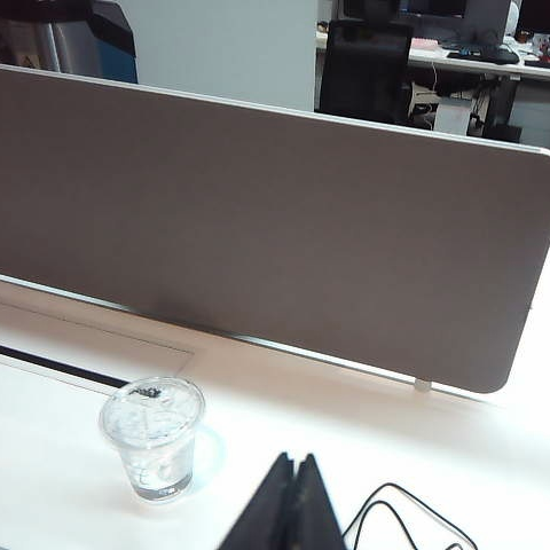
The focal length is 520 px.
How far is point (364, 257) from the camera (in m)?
0.626
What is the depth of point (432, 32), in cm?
370.5
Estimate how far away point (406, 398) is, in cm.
69.7
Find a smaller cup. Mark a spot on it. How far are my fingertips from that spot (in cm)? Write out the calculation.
Where the fingertips would meet: at (299, 476), depth: about 9.6 cm
Smaller cup: at (154, 435), depth: about 48.4 cm
Ahead = object depth - fingertip depth = 48.4 - 9.6 = 38.8 cm
Right of the fingertips: about -17.0 cm
Down from the fingertips: about 11.3 cm
Straight-line distance = sqrt(ahead^2 + right^2 + down^2) = sqrt(38.8^2 + (-17.0)^2 + 11.3^2) = 43.8 cm
